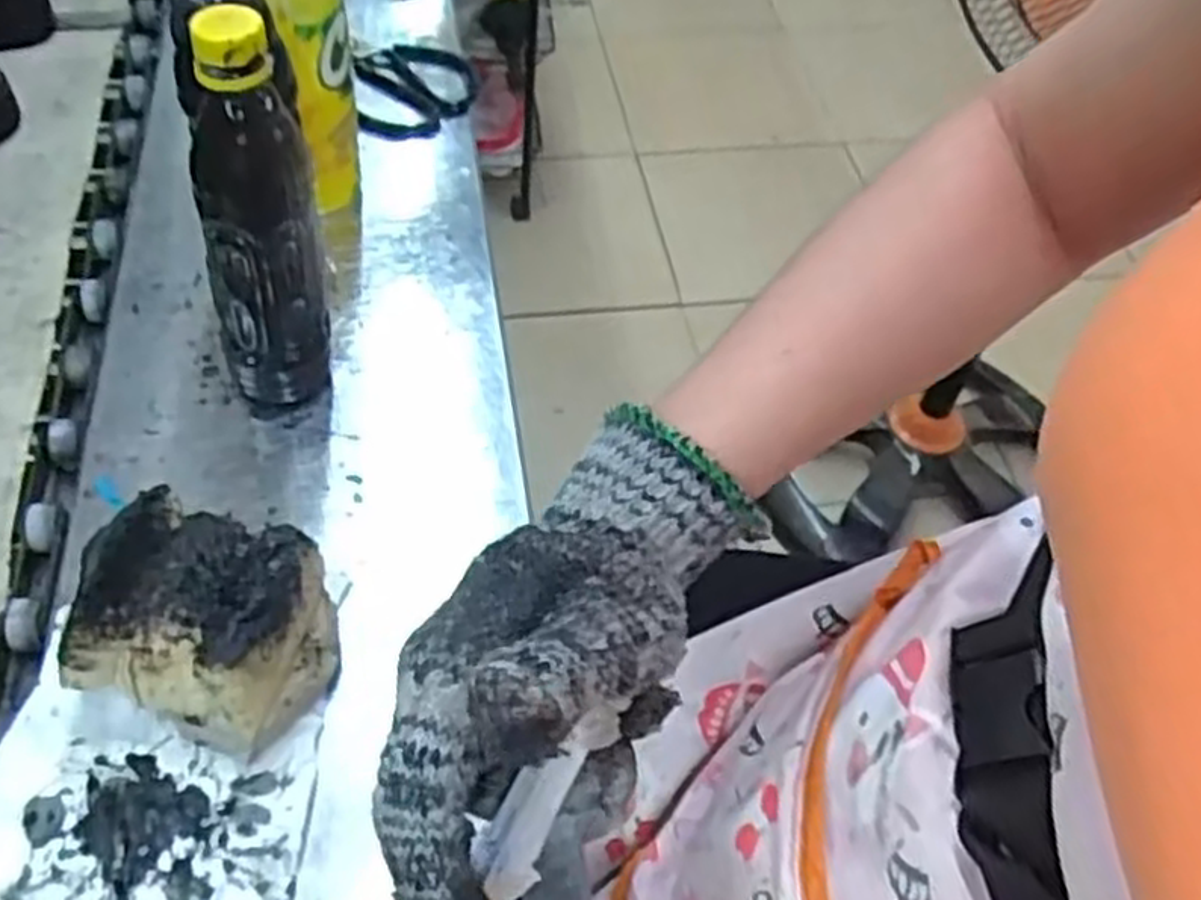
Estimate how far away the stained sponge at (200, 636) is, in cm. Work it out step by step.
Endpoints: (79, 581), (340, 664)
Physical size ≈ 11.5 cm
Apparent size = sqrt((340 - 79)^2 + (664 - 581)^2) = 274 px
Focal length ≈ 1060 px
Depth = focal length * physical size / apparent size = 1060 * 11.5 / 274 = 44.5 cm
